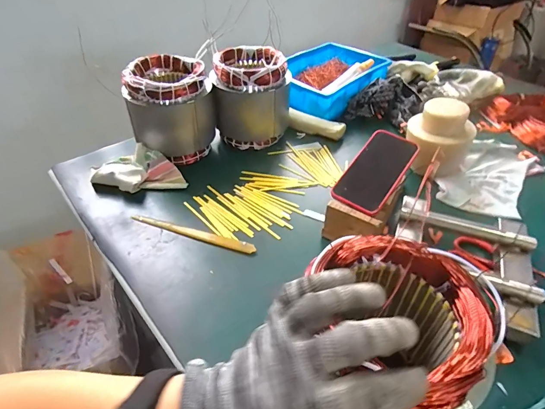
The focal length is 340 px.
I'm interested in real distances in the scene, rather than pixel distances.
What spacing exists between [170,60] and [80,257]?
64.8 cm

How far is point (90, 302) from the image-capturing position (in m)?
1.00

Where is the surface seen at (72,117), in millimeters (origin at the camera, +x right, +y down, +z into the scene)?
(-797, -345, 1349)

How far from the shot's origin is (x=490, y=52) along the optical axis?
149.6 cm

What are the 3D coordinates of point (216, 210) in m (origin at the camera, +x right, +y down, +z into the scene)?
(-0.095, 0.011, 0.573)

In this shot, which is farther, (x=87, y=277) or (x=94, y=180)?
(x=87, y=277)

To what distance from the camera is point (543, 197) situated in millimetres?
646

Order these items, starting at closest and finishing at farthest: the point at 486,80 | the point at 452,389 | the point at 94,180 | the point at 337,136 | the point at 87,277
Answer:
the point at 452,389
the point at 94,180
the point at 337,136
the point at 486,80
the point at 87,277

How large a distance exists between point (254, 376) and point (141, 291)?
0.30 metres

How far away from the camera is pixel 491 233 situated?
19.06 inches

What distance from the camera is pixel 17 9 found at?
0.92 m

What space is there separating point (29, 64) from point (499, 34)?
1.93 meters

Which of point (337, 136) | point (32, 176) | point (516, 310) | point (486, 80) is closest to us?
point (516, 310)

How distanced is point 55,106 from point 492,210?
4.715 ft

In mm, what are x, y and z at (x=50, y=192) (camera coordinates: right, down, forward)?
(-791, -43, 1208)

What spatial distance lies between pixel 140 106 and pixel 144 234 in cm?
21.7

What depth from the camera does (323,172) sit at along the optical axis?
0.65 metres

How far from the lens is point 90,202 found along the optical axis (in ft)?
1.92

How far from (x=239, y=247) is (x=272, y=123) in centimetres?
31.7

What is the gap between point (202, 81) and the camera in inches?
23.47

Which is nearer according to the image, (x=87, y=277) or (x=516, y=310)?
(x=516, y=310)

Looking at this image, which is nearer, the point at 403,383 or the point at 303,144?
the point at 403,383

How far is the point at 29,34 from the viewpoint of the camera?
3.340ft
